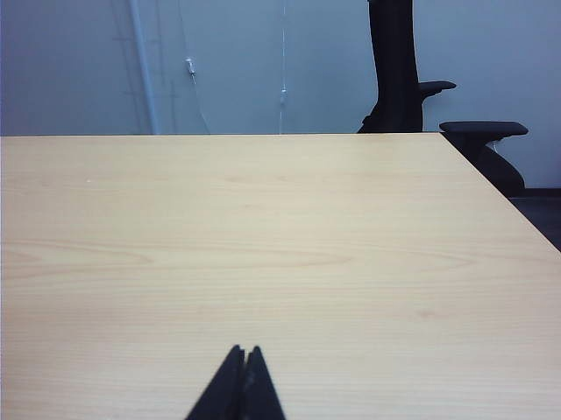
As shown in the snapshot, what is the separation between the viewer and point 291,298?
1.108 ft

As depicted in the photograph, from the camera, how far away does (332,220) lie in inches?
17.70

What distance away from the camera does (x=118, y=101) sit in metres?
1.870

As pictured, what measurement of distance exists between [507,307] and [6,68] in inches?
84.33

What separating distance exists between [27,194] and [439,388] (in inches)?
20.22

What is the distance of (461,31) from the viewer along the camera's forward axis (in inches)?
65.58

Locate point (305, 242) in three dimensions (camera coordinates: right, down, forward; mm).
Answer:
(21, 35, 411)

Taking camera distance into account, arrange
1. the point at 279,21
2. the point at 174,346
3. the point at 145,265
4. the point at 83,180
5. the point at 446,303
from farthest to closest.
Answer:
the point at 279,21 → the point at 83,180 → the point at 145,265 → the point at 446,303 → the point at 174,346

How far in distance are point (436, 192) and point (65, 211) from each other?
0.454 meters

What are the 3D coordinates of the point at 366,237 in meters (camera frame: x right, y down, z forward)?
(0.085, 0.030, 0.418)

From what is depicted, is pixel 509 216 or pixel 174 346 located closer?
pixel 174 346

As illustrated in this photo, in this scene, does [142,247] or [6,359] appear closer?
[6,359]

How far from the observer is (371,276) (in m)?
0.362

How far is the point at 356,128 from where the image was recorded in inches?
74.92

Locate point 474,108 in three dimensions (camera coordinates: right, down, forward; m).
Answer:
(0.855, -0.452, 1.811)

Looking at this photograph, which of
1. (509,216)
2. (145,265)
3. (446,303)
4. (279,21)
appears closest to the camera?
(446,303)

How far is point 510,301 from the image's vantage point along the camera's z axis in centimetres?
33.4

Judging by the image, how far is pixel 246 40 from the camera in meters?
1.732

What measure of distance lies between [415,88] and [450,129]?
0.161 metres

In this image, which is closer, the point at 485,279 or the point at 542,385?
the point at 542,385

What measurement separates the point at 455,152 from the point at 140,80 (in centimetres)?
158.6

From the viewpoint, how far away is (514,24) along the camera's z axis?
1.644 meters

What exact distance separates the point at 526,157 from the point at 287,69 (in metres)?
1.216
